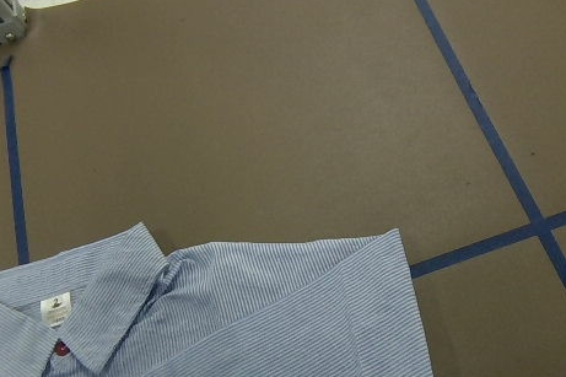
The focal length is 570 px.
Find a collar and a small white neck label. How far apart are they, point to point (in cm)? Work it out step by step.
Collar: at (11, 344), depth ≈ 44.2 cm
Small white neck label: at (57, 307), depth ≈ 45.1 cm
Difference across the image ≈ 4.2 cm
Depth difference = 45.1 − 44.2 = 0.9 cm
Total distance = √(difference across the image² + depth difference²) = √(4.2² + 0.9²) = 4.3 cm
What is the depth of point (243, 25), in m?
0.54
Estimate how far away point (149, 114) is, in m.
0.52
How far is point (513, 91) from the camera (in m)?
0.46
